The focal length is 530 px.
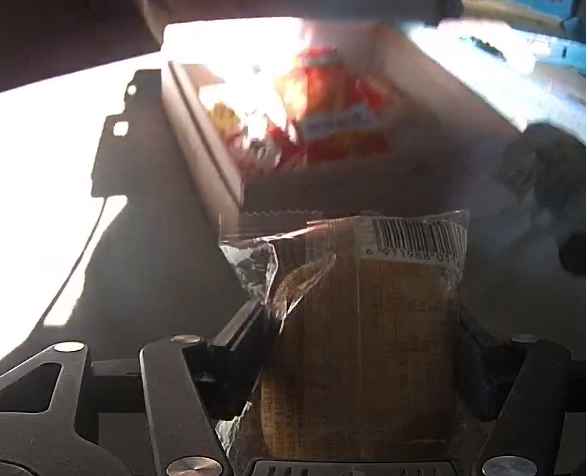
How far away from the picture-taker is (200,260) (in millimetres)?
316

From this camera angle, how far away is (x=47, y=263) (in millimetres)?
296

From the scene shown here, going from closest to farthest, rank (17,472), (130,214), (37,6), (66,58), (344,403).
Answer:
(17,472), (344,403), (130,214), (66,58), (37,6)

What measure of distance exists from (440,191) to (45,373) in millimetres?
278

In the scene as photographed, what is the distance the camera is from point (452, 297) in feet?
0.417

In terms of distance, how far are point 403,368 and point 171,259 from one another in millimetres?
217

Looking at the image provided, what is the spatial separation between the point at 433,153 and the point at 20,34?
6.199 ft

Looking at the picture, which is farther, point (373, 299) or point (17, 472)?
point (373, 299)

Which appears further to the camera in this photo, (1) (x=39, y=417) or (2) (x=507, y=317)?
(2) (x=507, y=317)

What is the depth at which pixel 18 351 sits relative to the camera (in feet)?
0.821

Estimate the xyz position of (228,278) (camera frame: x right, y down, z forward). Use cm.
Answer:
(-3.8, 2.4, 30.9)

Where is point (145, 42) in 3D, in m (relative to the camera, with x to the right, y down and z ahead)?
(-0.521, -0.658, 1.707)

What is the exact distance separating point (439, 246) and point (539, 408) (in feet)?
0.211

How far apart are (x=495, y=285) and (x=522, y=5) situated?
0.942 metres

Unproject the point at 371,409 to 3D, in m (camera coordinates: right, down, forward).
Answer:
(0.017, 0.040, 0.119)

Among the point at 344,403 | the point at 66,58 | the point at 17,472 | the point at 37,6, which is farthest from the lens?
the point at 37,6

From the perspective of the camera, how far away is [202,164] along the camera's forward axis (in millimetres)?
333

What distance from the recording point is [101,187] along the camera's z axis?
35.2 cm

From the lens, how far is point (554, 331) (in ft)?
0.986

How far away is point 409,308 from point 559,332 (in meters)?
0.226

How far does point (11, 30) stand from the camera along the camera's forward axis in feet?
5.628

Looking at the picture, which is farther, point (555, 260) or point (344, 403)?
point (555, 260)

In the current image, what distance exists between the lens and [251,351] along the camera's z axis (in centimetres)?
11.9
